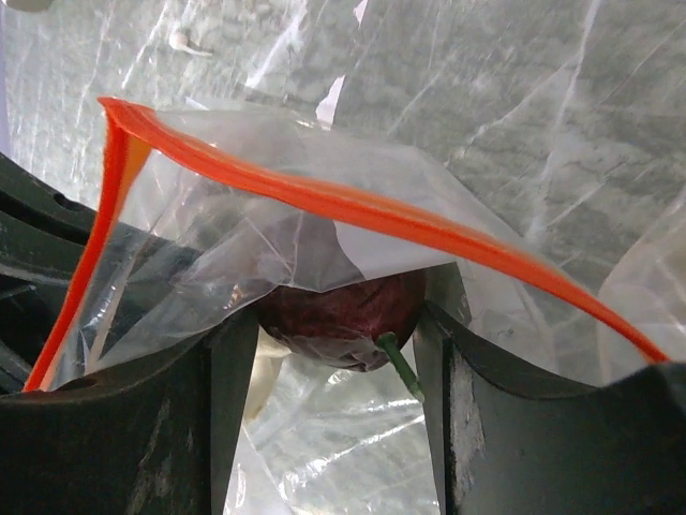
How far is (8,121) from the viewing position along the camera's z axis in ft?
1.66

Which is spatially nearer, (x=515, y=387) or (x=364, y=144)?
(x=515, y=387)

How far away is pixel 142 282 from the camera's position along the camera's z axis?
0.381ft

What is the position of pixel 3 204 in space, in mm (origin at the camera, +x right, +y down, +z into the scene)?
(-97, -14, 116)

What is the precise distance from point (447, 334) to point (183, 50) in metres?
0.22

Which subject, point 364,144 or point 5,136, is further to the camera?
point 5,136

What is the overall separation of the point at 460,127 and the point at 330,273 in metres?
0.06

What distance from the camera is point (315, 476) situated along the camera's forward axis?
0.700ft

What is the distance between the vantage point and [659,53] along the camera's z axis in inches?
3.88

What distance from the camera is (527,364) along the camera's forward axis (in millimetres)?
85

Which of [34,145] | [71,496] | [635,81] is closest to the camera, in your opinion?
[71,496]

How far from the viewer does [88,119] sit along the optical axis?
1.105ft

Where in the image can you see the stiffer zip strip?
(355, 204)

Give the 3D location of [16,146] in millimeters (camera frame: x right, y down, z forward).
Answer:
(-400, -129, 499)

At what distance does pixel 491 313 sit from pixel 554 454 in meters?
0.09

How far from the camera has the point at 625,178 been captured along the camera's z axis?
107 mm

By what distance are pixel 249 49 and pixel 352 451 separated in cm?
19.1

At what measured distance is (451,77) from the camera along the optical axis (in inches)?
5.24
